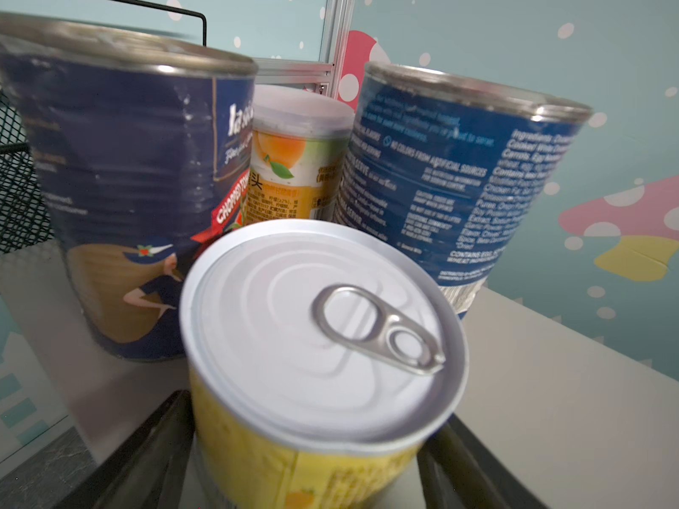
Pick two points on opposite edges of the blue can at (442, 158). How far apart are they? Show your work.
Physical size ≈ 7.6 cm
Edges: (358, 105), (527, 212)
Size in the image = √((527 - 358)² + (212 - 105)²) = 200 px
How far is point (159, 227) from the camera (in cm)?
9.0
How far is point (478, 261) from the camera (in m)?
0.12
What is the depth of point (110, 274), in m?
0.10
